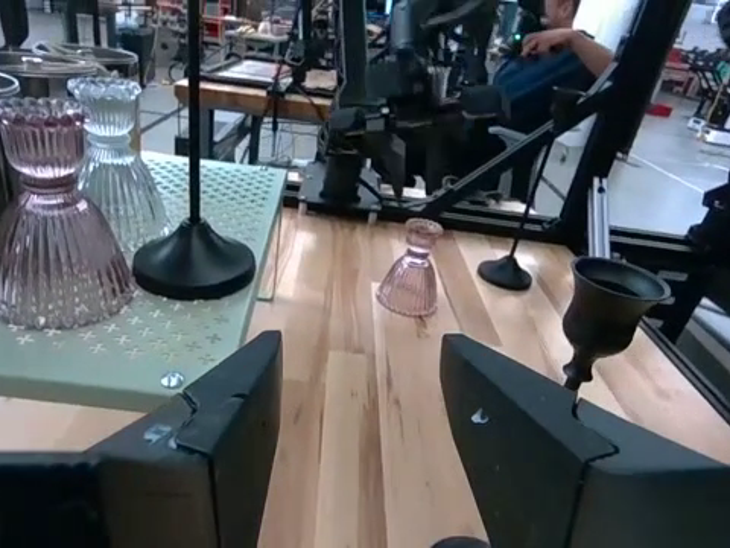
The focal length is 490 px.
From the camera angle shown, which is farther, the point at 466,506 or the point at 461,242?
the point at 461,242

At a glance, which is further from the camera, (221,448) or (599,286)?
(599,286)

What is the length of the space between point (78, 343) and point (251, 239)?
14.6 cm

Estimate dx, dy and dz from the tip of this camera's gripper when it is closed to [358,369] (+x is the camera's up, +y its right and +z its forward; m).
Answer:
(-0.066, -0.007, 0.340)

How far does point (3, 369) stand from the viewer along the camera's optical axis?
18.6cm

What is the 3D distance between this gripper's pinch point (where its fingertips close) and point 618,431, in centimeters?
5.4

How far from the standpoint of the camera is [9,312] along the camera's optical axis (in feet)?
0.68

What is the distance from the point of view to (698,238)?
81.9 centimetres

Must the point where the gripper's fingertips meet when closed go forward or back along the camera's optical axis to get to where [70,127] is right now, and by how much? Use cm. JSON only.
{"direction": "forward", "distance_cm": 9.0}

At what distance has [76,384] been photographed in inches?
7.37

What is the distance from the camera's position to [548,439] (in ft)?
0.22

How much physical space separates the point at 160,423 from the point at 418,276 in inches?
19.37

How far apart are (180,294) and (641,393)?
1.464 feet

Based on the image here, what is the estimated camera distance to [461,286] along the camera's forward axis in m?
0.63

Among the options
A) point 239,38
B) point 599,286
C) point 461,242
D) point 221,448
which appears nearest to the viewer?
point 221,448

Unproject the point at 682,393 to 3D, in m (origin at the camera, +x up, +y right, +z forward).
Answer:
(-0.116, 0.306, 0.503)

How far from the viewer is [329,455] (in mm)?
356

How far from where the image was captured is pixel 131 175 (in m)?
0.29

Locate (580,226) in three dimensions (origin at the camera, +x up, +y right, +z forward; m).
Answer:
(0.074, 0.331, 0.796)

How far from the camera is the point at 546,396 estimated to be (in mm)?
77

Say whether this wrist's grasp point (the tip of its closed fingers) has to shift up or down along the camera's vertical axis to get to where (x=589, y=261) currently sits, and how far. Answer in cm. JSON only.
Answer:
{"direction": "up", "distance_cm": 2.5}

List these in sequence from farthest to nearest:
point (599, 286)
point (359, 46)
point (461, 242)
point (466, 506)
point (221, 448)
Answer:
point (461, 242), point (359, 46), point (466, 506), point (599, 286), point (221, 448)

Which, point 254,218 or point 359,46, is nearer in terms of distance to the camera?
point 254,218

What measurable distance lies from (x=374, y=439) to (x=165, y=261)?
0.21 meters

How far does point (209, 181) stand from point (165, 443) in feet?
1.31

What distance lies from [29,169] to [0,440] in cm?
22.1

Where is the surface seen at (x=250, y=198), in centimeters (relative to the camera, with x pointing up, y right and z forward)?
(6.3, -9.6, 40.3)
